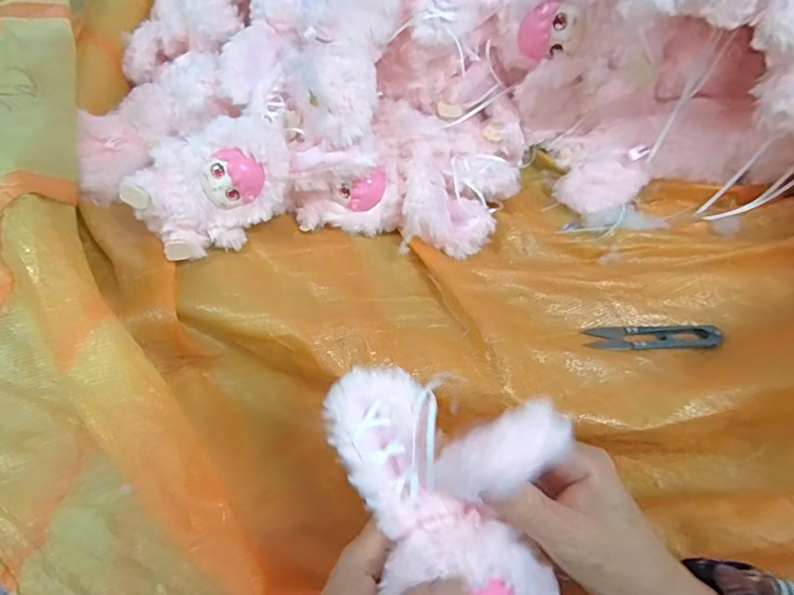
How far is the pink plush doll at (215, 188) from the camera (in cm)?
46.0
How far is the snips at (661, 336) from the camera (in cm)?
40.0
